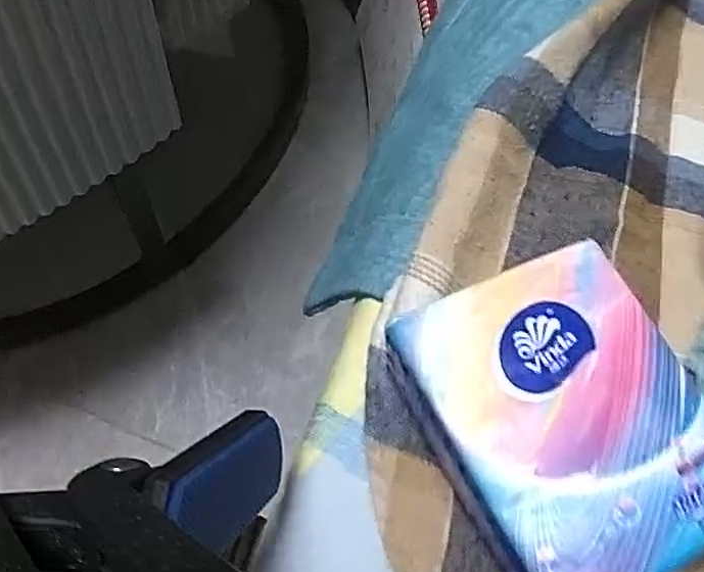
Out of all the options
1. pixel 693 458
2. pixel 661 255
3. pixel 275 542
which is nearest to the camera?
pixel 693 458

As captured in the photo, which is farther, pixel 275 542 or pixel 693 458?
pixel 275 542

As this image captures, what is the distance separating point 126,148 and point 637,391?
0.315 meters

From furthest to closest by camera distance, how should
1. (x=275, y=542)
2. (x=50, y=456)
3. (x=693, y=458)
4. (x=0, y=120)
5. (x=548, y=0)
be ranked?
1. (x=50, y=456)
2. (x=0, y=120)
3. (x=548, y=0)
4. (x=275, y=542)
5. (x=693, y=458)

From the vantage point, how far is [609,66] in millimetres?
203

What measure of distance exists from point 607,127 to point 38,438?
508mm

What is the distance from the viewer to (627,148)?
192 mm

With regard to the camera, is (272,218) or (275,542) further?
(272,218)

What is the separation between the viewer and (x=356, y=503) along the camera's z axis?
0.152 m

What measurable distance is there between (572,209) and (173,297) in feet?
1.549

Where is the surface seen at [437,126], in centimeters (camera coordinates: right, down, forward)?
(2.3, -4.4, 20.6)

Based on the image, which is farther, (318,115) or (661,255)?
(318,115)

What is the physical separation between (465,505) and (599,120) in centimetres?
11.3

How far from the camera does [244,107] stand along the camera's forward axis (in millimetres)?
680

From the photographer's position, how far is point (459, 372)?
0.136 metres

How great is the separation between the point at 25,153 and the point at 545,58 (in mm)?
259

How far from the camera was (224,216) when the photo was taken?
0.626 meters

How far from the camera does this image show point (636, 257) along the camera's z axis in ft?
0.571

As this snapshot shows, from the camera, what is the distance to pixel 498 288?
14.5 cm

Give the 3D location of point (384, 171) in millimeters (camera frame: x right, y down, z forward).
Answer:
(9, -33, 221)

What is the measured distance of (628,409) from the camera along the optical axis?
0.131m

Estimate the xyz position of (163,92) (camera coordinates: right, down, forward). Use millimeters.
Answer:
(-99, -96, 376)

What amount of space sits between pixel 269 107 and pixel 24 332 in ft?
0.963
